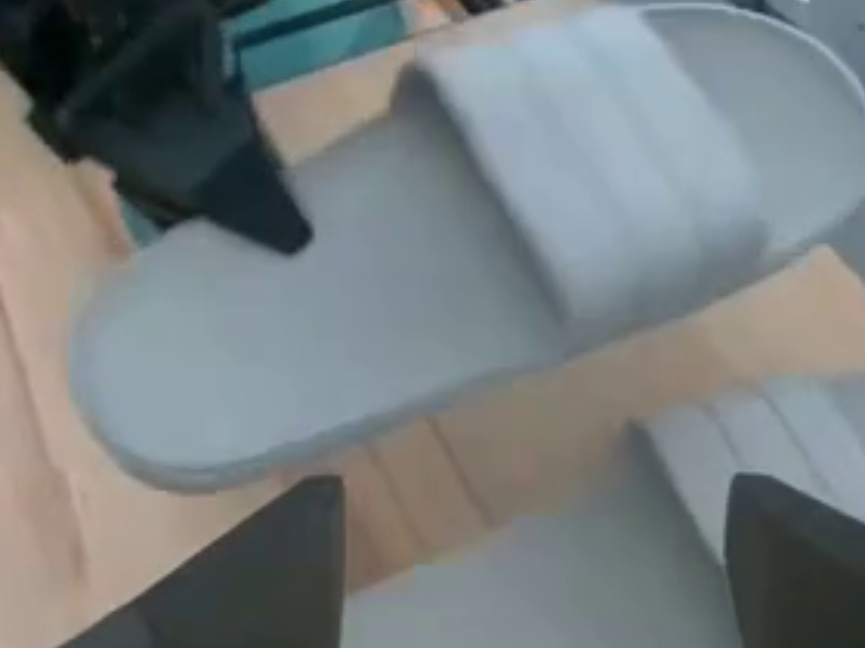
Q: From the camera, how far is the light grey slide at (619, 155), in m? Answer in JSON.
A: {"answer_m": 0.28}
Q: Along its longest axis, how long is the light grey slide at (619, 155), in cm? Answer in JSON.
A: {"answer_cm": 26}
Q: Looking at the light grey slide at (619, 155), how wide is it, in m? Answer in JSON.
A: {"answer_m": 0.10}
